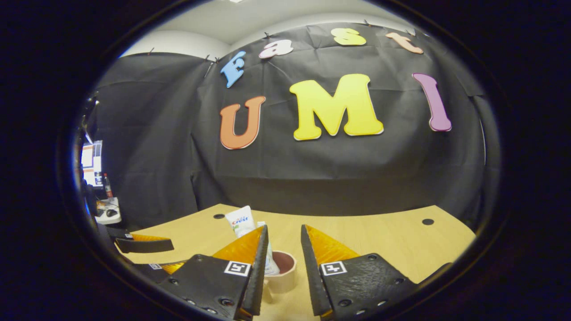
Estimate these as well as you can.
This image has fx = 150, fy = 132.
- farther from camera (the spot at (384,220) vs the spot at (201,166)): the spot at (201,166)
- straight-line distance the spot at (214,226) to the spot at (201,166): 53.0 cm
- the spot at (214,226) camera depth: 45.2 cm
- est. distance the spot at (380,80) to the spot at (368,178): 47.9 cm
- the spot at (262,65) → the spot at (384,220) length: 110.5 cm
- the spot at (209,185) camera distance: 79.1 cm
